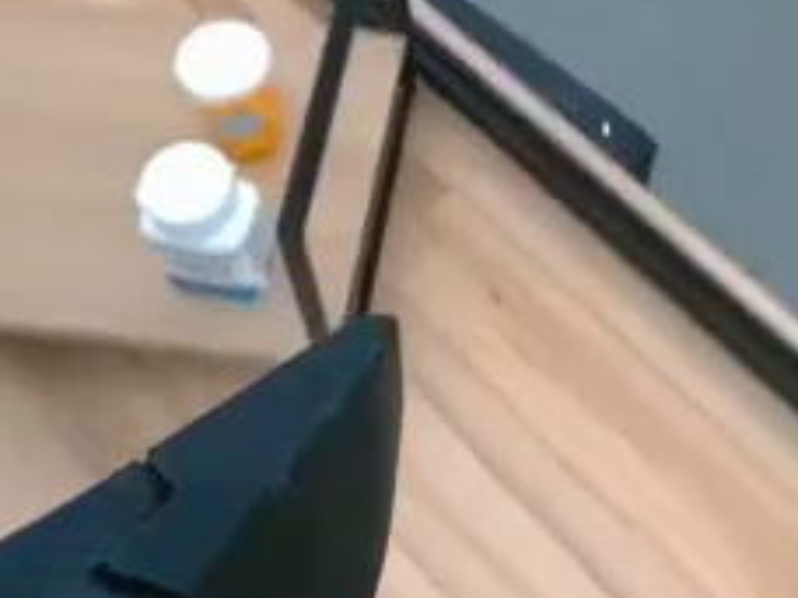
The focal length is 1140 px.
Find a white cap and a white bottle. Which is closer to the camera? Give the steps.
White cap: at (225, 50), depth ≈ 55.0 cm
White bottle: at (194, 197), depth ≈ 48.8 cm
Comparison: 48.8 < 55.0
Closer to the camera: white bottle
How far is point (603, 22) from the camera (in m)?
1.813
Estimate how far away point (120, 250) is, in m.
0.566
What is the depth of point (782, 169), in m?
1.676
